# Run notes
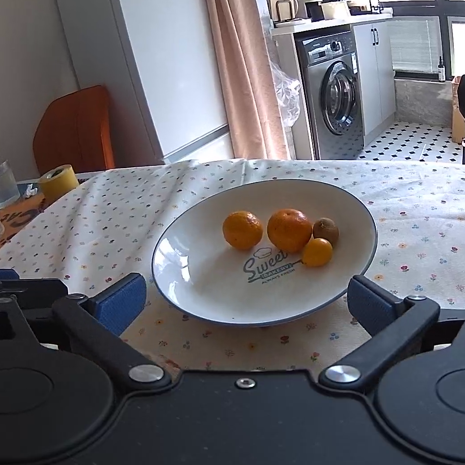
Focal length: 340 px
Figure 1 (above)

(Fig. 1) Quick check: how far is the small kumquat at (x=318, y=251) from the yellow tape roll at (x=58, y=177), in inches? 20.8 inches
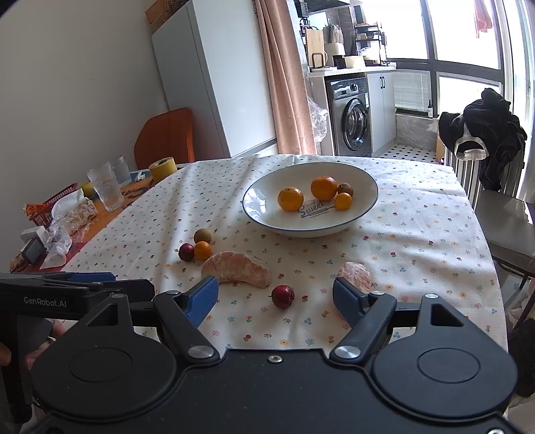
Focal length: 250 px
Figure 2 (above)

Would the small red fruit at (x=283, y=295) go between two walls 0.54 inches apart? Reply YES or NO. NO
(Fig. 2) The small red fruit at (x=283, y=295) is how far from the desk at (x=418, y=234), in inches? 7.9 inches
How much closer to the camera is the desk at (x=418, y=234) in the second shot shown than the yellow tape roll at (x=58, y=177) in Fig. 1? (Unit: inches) 11.3 inches
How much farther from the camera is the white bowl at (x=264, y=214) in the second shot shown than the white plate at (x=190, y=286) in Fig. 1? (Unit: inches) 3.4 inches
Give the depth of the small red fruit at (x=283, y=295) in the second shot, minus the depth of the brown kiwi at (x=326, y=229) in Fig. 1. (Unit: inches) -2.6 inches
